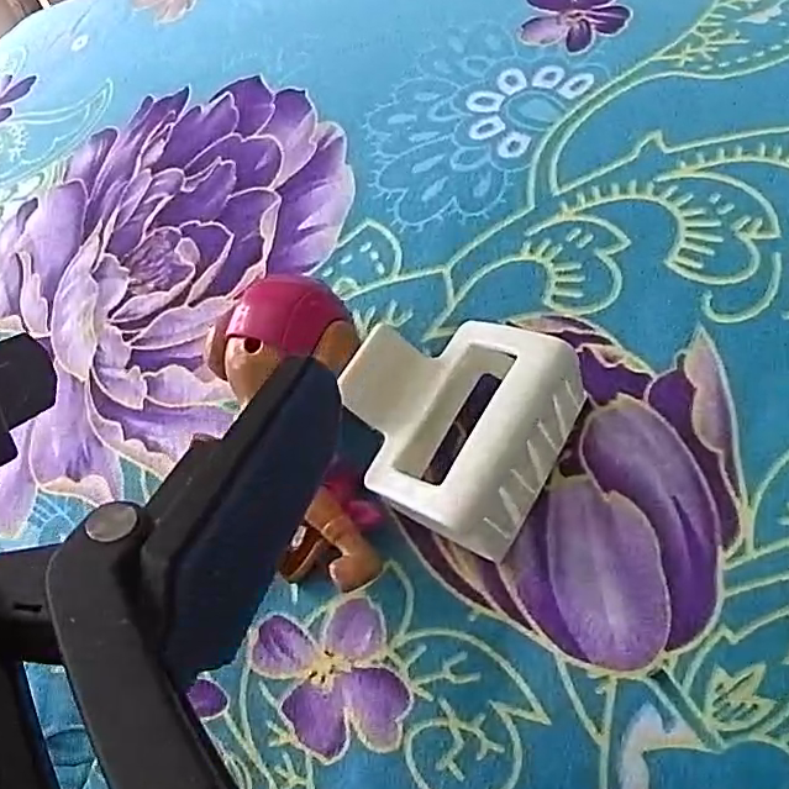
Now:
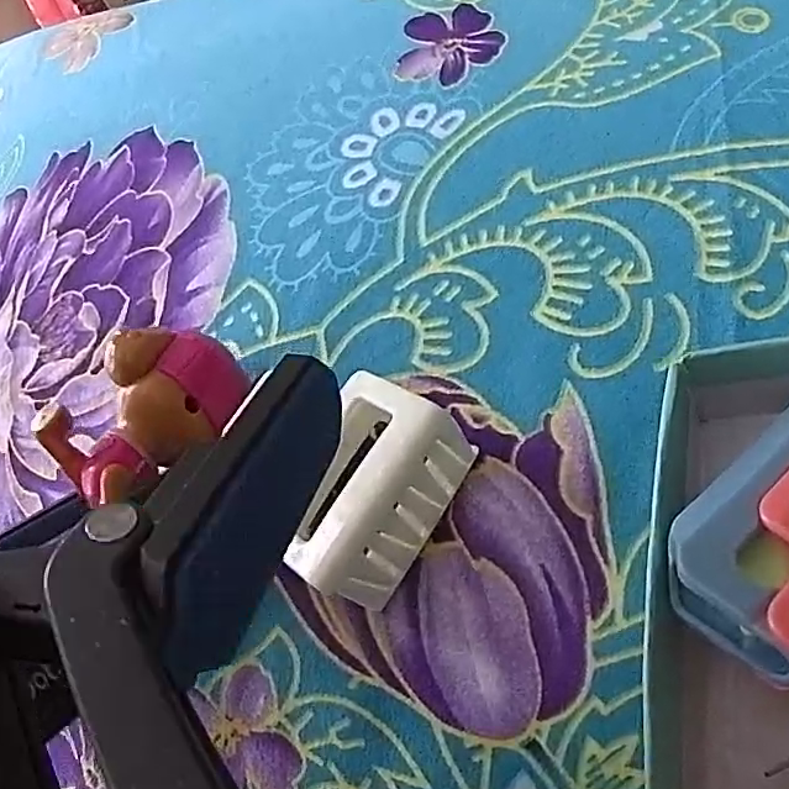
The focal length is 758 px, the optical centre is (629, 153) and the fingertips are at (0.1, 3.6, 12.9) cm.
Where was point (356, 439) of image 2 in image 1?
[468, 382]
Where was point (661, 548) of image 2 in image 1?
out of view
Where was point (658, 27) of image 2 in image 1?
[777, 13]
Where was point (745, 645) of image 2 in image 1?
out of view
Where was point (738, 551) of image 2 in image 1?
out of view
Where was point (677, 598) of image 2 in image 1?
out of view
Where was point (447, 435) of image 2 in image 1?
[571, 377]
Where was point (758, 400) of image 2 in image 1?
out of view
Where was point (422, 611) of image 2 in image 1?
[549, 543]
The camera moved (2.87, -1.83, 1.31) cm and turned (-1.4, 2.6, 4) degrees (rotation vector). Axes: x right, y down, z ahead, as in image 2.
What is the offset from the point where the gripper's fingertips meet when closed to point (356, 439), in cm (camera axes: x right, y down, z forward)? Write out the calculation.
In image 1: (468, 382)
Lens distortion: too large to triangulate
Depth ~ 15.8 cm
Right of the camera ~ -6.3 cm
Down from the camera ~ 6.6 cm
From the fingertips = (right, down, depth) - fingertips = (-6.3, 6.6, 15.8) - (0.1, 3.6, 12.9) = (-6.4, 3.0, 2.9) cm
Would the fingertips close on that exact spot? no
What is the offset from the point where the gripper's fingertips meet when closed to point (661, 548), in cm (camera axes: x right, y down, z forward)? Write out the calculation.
In image 1: out of view, so can't triangulate
Depth ~ 12.8 cm
Right of the camera ~ 0.6 cm
Down from the camera ~ 7.4 cm
From the fingertips = (right, down, depth) - fingertips = (0.6, 7.4, 12.8) - (0.1, 3.6, 12.9) = (0.5, 3.8, -0.1) cm
Would the fingertips close on that exact spot? no
